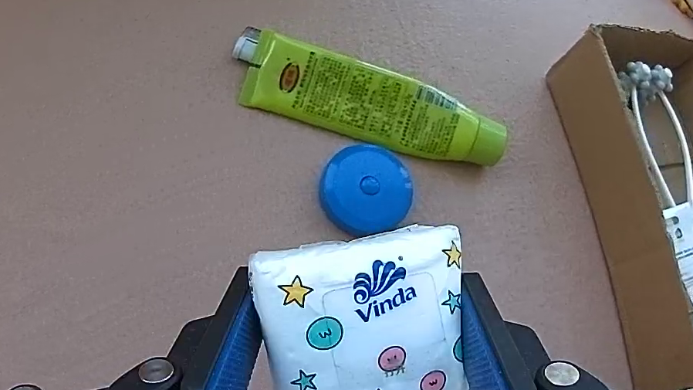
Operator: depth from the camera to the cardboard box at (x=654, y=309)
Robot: I'd estimate 23.8 cm.
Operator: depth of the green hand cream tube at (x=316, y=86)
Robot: I'd estimate 26.4 cm.
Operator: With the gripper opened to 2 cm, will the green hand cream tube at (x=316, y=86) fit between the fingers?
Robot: Nope
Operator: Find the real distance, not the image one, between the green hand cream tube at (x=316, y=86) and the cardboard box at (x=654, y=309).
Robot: The distance is about 24.5 cm.
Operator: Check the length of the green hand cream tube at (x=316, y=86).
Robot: Probably 15.3 cm.
